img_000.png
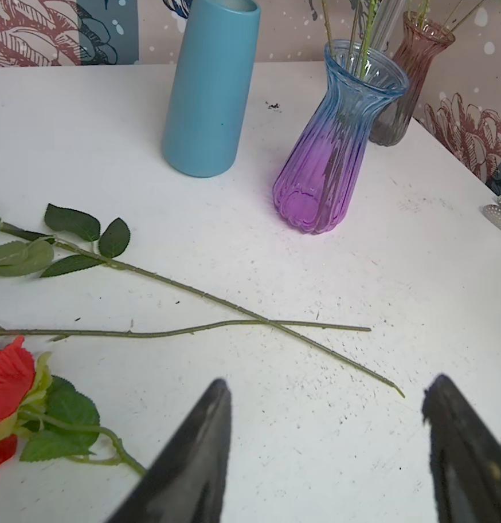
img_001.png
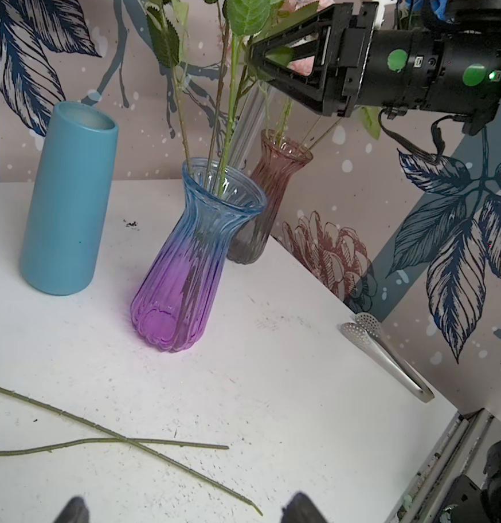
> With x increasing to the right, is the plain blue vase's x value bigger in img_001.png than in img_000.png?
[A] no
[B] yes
A
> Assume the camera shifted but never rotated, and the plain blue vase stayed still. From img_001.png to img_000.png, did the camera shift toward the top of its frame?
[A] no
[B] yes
A
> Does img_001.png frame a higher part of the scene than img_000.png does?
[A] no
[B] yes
B
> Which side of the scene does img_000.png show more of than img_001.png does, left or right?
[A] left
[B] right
A
